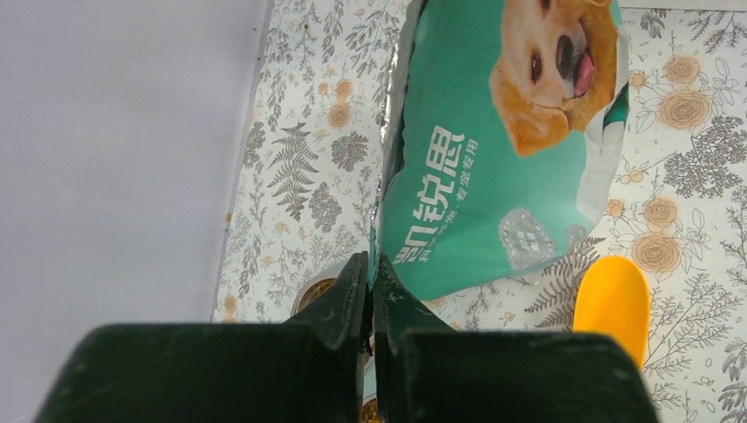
Prompt: How deep is the scoop at (613, 301) relative to the fingertips, in the gripper's pointing direction?
Response: 8.8 centimeters

Prompt: Where is the scoop at (613, 301) left-right relative to the gripper fingers, and how far?
Response: 23.2 centimeters right

Prompt: How far to go forward till I'm level with the bag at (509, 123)?
Response: 6.9 centimeters

Prompt: gripper axis vs the bag: inside 4 centimeters? Return a boolean.
Response: false

